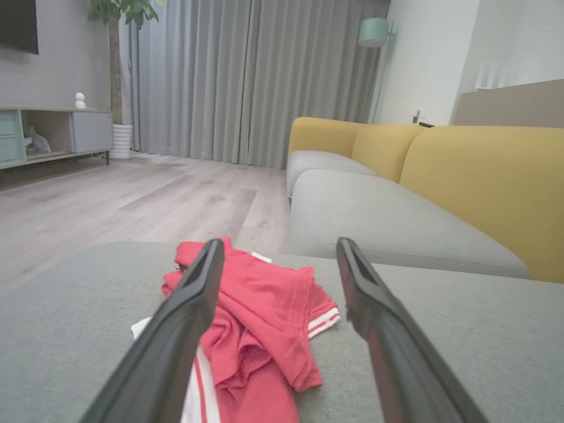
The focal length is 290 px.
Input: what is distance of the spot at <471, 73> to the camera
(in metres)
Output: 1.72 m
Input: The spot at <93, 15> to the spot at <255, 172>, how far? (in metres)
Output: 2.15 m
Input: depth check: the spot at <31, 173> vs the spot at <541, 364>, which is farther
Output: the spot at <31, 173>
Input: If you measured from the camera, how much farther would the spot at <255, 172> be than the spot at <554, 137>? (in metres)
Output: 2.51 m
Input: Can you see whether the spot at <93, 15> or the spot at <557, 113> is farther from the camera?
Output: the spot at <93, 15>
